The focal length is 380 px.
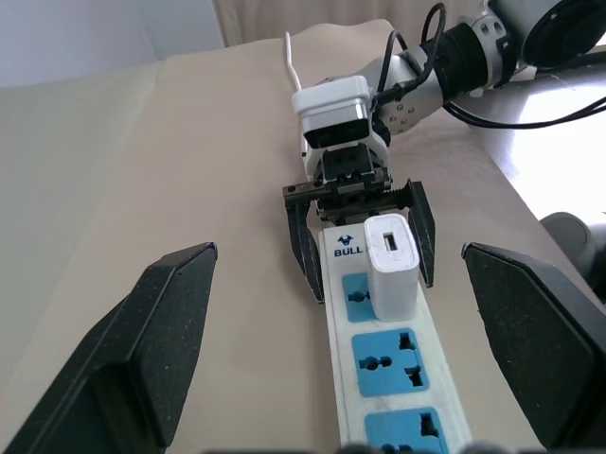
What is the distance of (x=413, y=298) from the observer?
0.626 feet

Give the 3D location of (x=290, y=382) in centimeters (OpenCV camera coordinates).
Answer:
(-0.8, 9.7, 23.2)

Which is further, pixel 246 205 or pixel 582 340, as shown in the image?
pixel 246 205

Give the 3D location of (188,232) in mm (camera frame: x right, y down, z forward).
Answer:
(-104, 4, 341)

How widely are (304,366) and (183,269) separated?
7.01 inches

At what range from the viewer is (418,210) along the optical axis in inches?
9.69

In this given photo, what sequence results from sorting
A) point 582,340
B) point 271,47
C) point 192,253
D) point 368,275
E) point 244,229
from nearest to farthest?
point 582,340
point 192,253
point 368,275
point 244,229
point 271,47

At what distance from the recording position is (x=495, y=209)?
30.6 cm

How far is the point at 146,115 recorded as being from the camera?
1.730ft

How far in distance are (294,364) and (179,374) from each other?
0.573ft

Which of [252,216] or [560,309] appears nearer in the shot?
[560,309]

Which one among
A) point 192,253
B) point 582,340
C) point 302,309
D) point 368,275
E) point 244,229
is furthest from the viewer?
point 244,229

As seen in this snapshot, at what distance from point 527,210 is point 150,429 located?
0.316 metres

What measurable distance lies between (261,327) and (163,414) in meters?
0.197

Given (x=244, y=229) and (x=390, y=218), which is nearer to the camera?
(x=390, y=218)

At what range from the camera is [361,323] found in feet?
0.676

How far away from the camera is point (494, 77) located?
1.024 ft

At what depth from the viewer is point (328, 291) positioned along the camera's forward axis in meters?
0.227

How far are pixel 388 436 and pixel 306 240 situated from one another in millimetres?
132

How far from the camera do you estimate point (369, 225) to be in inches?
7.87

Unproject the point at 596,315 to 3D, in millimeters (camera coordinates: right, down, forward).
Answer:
(51, 15, 64)

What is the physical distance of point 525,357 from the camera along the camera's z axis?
0.247ft

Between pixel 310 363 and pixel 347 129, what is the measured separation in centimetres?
15.2
